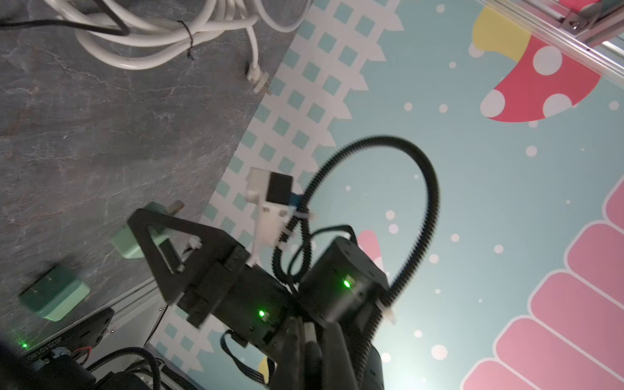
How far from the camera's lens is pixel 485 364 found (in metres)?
0.55

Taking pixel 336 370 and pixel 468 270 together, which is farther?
pixel 468 270

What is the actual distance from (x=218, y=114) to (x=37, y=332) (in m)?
0.33

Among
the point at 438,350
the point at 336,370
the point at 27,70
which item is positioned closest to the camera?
the point at 336,370

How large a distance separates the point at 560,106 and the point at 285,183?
53.6 cm

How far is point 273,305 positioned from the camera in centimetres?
25.2

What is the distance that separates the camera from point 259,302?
0.822 ft

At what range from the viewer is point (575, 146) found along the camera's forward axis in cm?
48.7

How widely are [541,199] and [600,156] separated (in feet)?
0.39

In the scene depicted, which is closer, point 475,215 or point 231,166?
point 475,215

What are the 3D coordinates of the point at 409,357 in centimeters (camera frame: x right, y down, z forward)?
(20.2, 31.6, 57.0)

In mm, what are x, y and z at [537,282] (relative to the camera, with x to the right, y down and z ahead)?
(429, 155, 516)

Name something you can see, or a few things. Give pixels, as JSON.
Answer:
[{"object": "thin black cable", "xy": [313, 347]}]

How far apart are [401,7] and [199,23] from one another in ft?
1.46

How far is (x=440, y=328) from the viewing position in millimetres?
554

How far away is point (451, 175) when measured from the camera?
52.4 centimetres

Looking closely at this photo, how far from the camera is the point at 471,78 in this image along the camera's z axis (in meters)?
0.50

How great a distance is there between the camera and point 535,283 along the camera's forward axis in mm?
517
